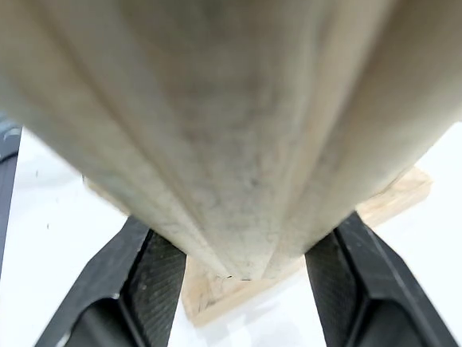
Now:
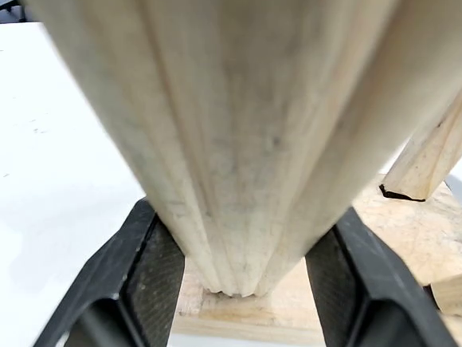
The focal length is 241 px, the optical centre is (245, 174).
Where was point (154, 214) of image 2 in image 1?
on the gripper
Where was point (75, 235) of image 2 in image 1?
hidden
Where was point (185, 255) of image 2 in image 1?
on the gripper
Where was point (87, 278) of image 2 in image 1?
on the gripper
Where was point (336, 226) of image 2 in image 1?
on the gripper
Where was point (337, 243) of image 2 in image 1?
on the gripper
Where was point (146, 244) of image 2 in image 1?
on the gripper
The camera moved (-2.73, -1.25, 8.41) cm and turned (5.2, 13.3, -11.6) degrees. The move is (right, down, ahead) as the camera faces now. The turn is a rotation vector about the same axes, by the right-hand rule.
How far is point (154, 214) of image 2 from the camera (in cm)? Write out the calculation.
Match in image 1: it moves with the camera, so can't triangulate
Depth by eye ≈ 6.5 cm
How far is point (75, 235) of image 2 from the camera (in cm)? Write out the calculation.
Match in image 1: hidden, so can't triangulate
Depth by eye ≈ 18.0 cm
